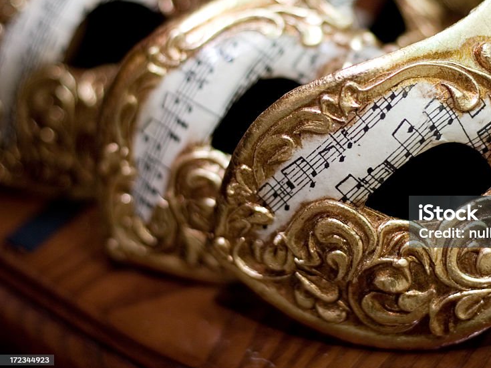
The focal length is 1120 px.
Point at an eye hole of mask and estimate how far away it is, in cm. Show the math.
Pixel: (433, 178)
Opposite edges: (367, 200), (485, 161)
Span in the image = √((485 − 367)² + (200 − 161)²) = 124 px
Physical span ≈ 4.5 cm
Depth = focal length × physical span / span in the image = 1120 × 4.5 / 124 = 40.6 cm
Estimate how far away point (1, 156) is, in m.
0.523
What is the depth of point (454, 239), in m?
0.386
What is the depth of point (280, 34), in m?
0.438
